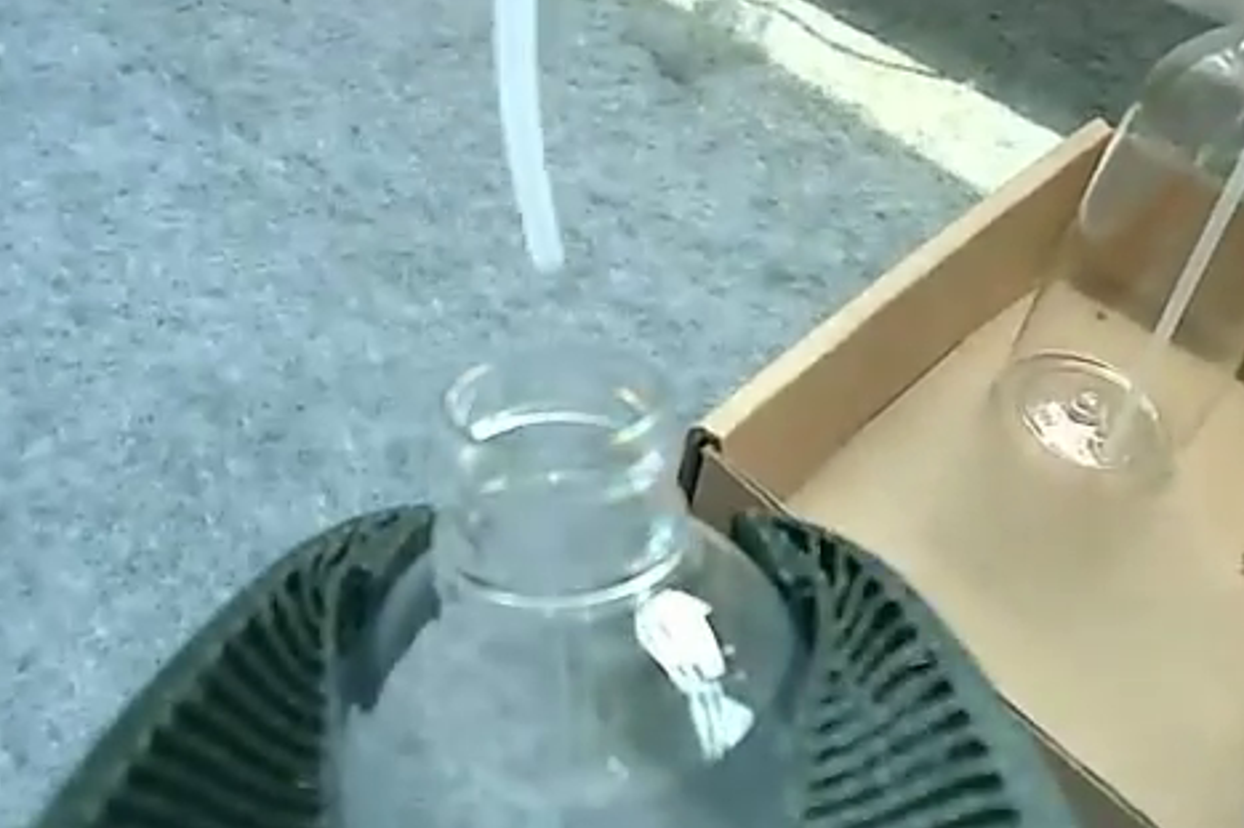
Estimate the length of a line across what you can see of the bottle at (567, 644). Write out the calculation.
Physical size ~ 3.8 cm
Endpoints: (363, 644), (797, 644)
Size in pixels = 797 - 363 = 434 px
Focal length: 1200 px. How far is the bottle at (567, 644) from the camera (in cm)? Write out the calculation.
Distance from the camera = focal length * physical size / size in pixels = 1200 * 3.8 / 434 = 10.5 cm
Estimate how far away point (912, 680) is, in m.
0.094
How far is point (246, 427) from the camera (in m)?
0.244
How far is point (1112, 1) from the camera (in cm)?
42.1
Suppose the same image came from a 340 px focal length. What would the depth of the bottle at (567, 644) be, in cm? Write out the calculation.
Distance from the camera = focal length * physical size / size in pixels = 340 * 3.8 / 434 = 3.0 cm
